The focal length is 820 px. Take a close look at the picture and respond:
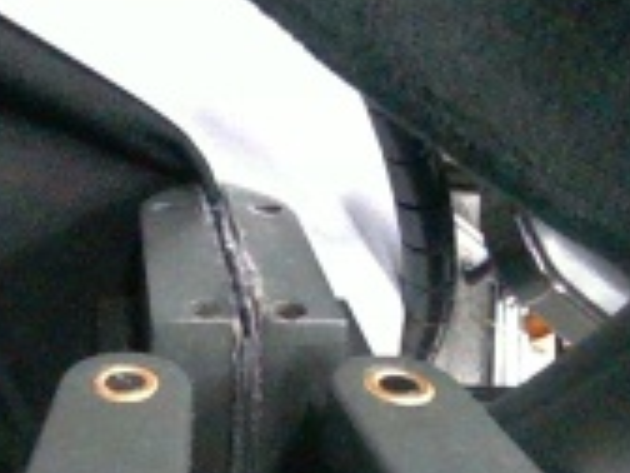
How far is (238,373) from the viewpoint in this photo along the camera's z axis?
0.279ft

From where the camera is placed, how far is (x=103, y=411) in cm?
6.7

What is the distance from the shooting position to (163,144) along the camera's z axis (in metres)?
0.146

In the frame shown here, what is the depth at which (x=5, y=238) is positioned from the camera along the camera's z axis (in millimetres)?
136

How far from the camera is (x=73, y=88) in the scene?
132 mm

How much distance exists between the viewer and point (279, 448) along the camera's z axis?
8.7 cm

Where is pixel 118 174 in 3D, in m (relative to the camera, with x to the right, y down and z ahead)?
(-0.037, -0.012, 0.151)

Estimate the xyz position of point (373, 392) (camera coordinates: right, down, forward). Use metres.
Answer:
(0.005, 0.014, 0.075)

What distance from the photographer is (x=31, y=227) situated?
0.140 metres

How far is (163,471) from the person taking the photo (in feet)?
0.202

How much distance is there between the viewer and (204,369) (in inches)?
3.31
